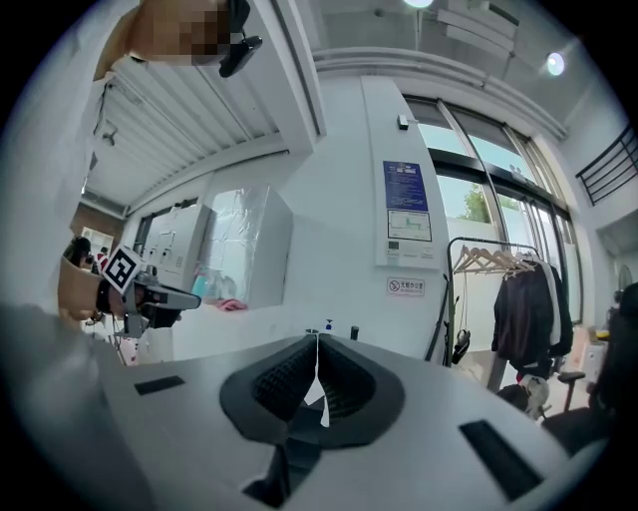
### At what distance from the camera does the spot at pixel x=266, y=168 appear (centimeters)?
125.5 centimeters.

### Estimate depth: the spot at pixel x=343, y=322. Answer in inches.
34.7 inches.

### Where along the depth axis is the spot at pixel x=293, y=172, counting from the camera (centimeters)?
117.9 centimeters.

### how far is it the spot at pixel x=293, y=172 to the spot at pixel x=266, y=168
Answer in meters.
0.310 meters.

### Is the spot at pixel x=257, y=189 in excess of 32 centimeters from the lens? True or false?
True.

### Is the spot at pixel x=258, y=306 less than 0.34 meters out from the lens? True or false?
False.

